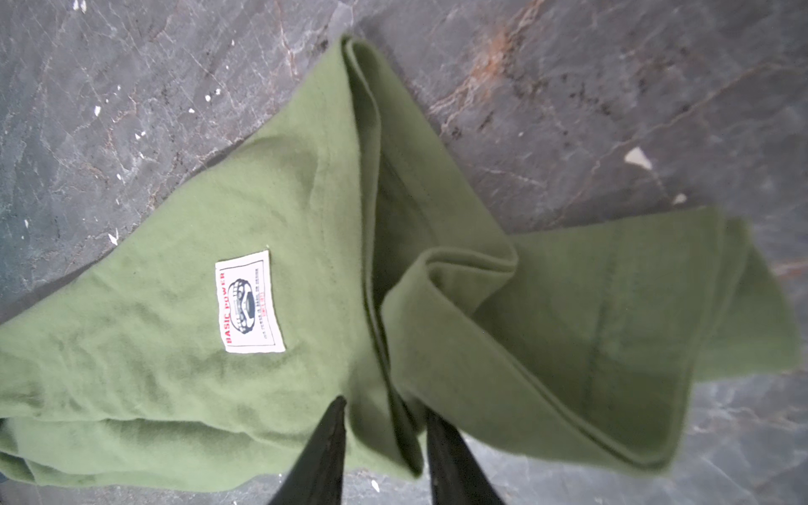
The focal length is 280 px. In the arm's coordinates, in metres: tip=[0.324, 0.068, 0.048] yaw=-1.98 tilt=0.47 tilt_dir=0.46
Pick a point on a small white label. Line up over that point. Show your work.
Small white label: pixel (249, 301)
Going straight down, the gripper lands at: (390, 402)
Gap right in the image ≈ -0.079 m
Gap up in the image ≈ 0.021 m
Image right, in the arm's axes = (cos(yaw), sin(yaw)) = (cos(-1.98), sin(-1.98)) = (-0.398, -0.917)
Image up, in the arm's axes = (-sin(yaw), cos(yaw)) = (0.917, -0.398)
Move = gap right × image right + gap up × image up = -0.079 × (-0.398, -0.917) + 0.021 × (0.917, -0.398) = (0.051, 0.064) m
Target = tip + move = (0.324, 0.068) + (0.051, 0.064) = (0.375, 0.132) m
Distance to move = √(0.051² + 0.064²) = 0.082 m
Lined up to begin with (within 0.02 m)? 0.082 ≥ 0.02, so no
